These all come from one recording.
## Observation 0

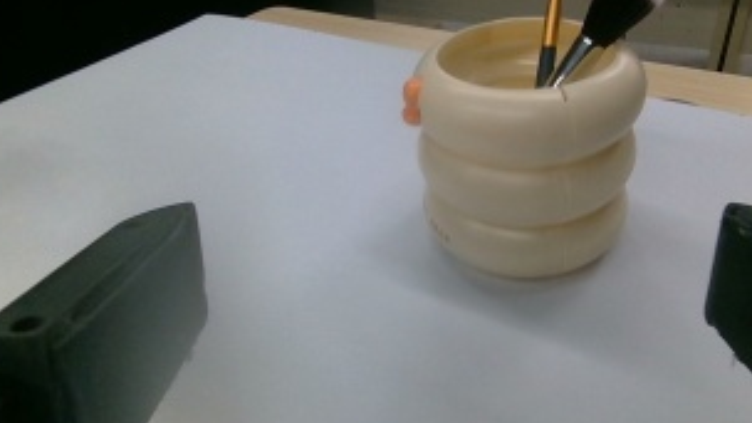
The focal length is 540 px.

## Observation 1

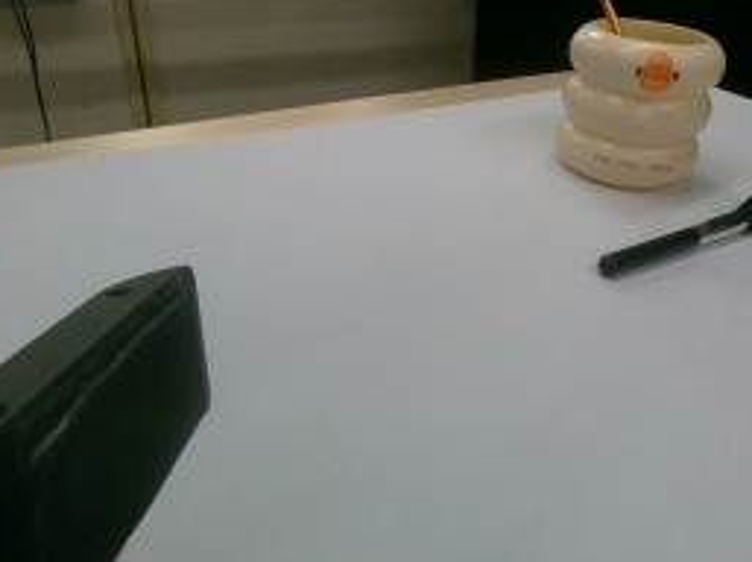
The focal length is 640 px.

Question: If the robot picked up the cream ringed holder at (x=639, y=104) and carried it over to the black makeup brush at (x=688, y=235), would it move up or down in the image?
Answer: down

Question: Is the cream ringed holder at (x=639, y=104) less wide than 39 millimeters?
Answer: no

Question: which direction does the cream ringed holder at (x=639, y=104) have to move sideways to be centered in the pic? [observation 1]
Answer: left

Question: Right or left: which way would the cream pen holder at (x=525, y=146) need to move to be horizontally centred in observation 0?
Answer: left

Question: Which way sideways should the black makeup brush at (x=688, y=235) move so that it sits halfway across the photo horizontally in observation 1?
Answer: left

